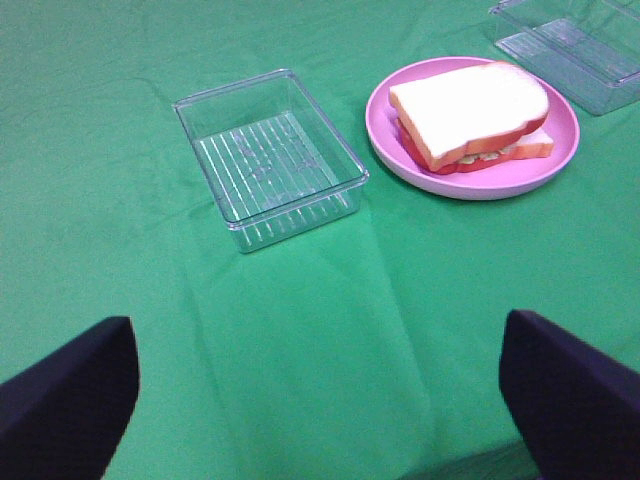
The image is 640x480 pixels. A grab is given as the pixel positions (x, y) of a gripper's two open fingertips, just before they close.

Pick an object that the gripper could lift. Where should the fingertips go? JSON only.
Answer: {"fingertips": [[307, 154], [350, 138]]}

